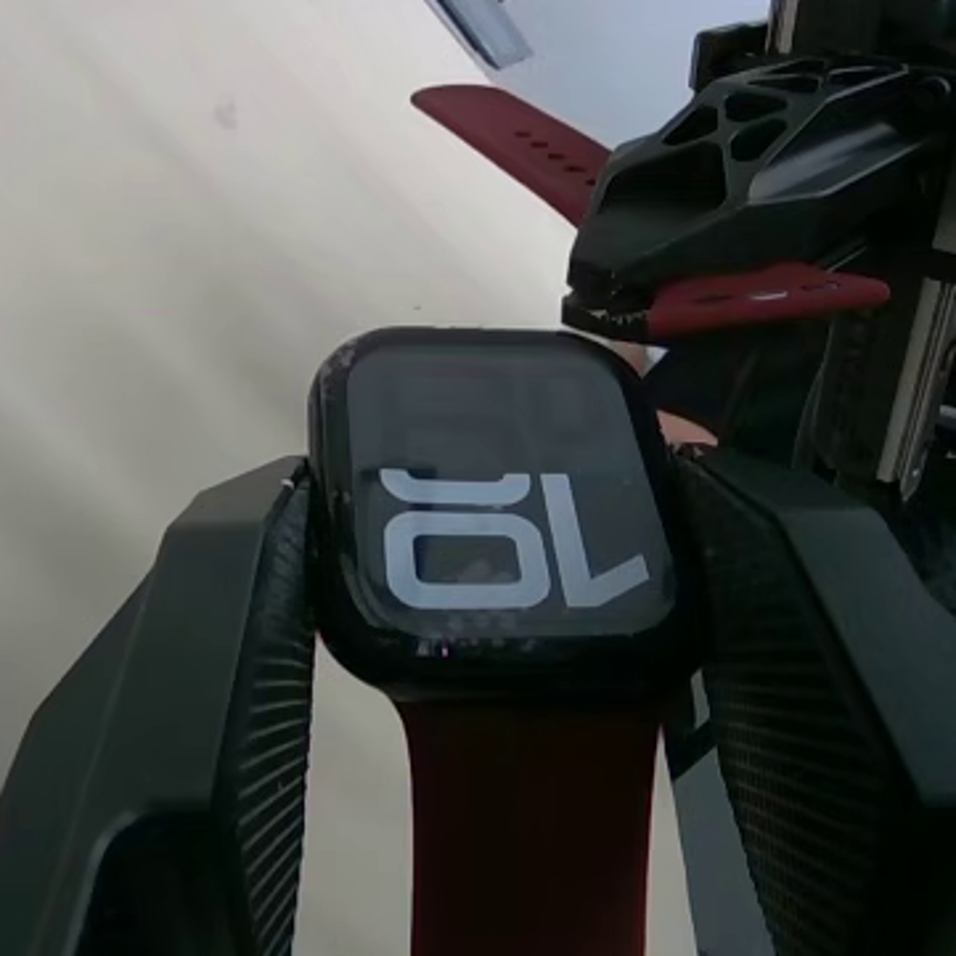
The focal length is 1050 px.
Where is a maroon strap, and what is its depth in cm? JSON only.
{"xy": [530, 795], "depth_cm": 8.5}
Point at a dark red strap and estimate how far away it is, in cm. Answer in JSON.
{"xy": [536, 146], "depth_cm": 14.3}
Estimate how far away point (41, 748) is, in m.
0.06
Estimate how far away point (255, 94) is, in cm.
32.3
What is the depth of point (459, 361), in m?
0.10
